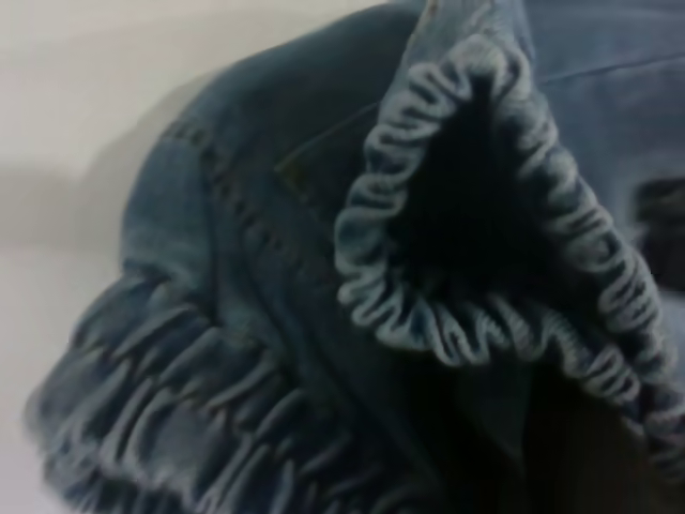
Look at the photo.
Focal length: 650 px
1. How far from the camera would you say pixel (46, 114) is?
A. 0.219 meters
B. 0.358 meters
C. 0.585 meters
A. 0.219 meters
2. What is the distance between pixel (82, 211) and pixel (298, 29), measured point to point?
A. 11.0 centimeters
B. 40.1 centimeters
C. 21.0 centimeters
A. 11.0 centimeters
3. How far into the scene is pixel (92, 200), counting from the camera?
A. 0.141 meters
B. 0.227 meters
B. 0.227 meters
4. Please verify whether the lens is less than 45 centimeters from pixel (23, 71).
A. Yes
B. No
A. Yes
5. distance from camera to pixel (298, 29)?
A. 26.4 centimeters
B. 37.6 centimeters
A. 26.4 centimeters
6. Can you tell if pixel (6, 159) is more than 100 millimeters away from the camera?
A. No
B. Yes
B. Yes
